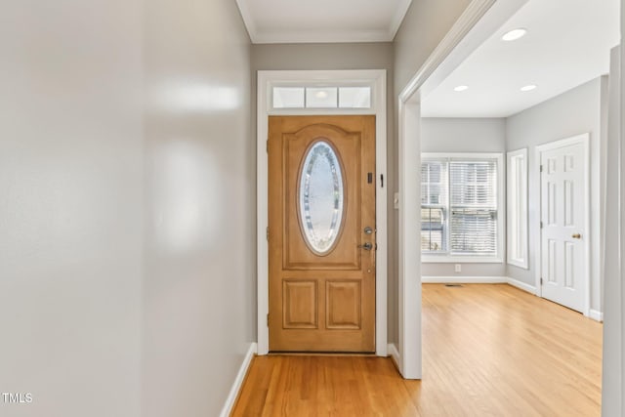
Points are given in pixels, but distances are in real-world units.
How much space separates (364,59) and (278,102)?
34.4 inches

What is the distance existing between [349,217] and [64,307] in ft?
8.23

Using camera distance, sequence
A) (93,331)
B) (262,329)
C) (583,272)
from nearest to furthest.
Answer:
(93,331), (262,329), (583,272)

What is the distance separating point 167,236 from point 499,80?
4.39 metres

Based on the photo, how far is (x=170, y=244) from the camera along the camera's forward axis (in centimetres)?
133

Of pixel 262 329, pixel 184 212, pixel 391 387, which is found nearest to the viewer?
pixel 184 212

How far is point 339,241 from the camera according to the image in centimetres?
311

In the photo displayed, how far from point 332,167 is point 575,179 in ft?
11.4

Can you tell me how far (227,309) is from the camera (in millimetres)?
2215

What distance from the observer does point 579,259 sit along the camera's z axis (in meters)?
4.32

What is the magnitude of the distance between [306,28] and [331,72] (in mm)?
424

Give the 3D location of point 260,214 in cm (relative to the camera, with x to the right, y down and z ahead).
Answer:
(-47, 5, 308)

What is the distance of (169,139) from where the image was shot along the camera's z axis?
132cm

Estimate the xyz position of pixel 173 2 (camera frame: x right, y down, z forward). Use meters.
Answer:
(-0.56, -0.83, 1.37)

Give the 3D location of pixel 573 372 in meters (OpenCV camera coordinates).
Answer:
(2.12, 1.33, 2.74)

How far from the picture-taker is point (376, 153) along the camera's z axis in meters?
3.06

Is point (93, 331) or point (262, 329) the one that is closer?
point (93, 331)

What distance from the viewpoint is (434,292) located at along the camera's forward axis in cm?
529

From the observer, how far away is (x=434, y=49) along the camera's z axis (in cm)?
199

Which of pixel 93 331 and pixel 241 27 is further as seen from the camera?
pixel 241 27

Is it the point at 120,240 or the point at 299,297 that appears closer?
the point at 120,240

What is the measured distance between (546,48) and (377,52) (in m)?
1.74

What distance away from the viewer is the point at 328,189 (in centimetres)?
313
